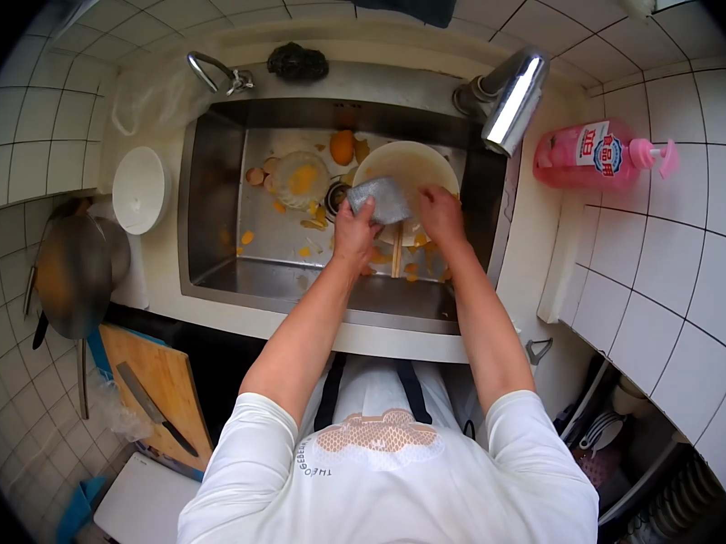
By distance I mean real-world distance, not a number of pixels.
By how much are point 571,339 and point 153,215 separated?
835mm

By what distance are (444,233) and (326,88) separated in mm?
296

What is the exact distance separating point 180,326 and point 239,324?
5.13 inches

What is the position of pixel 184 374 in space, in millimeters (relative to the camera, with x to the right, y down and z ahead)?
(-363, 203, 451)

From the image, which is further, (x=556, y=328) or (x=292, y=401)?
(x=556, y=328)

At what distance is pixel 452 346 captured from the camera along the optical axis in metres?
0.469

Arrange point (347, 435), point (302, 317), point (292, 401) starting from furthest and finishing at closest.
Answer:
1. point (302, 317)
2. point (292, 401)
3. point (347, 435)

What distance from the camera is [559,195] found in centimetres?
38.1

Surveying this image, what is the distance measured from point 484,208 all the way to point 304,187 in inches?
15.41

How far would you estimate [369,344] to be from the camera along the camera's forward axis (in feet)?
1.592

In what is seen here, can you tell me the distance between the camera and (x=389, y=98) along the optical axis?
364mm

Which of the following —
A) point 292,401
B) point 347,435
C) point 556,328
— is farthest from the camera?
point 556,328

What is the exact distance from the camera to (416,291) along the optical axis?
25.90 inches

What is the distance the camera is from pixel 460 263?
1.258ft

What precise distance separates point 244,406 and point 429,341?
0.325 meters

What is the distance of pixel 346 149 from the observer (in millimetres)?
548

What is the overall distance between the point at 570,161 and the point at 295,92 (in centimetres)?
42.1

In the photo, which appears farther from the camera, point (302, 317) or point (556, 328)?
point (556, 328)

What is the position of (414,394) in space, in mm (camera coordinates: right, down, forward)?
(83, 199, 419)

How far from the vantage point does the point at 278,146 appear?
572 millimetres

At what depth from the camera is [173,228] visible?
438mm

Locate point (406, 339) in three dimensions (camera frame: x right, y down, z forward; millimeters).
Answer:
(75, 119, 475)

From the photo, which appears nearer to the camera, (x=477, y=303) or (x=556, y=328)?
(x=477, y=303)
